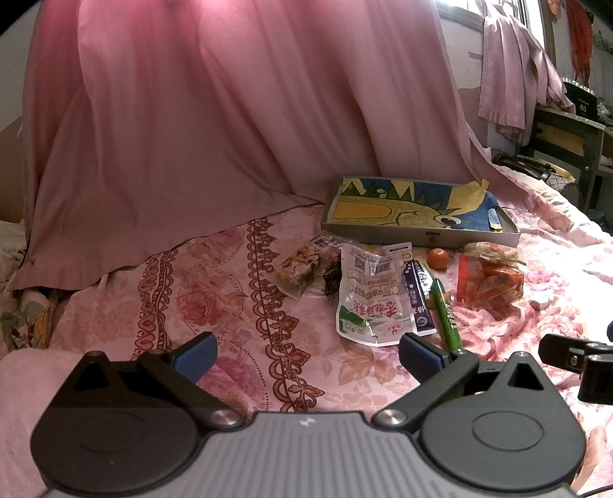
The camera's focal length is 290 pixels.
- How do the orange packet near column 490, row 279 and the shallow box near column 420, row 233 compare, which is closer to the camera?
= orange packet
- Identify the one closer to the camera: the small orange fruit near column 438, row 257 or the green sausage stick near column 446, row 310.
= green sausage stick
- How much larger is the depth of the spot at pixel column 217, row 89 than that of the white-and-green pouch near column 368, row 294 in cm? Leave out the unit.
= 11.3
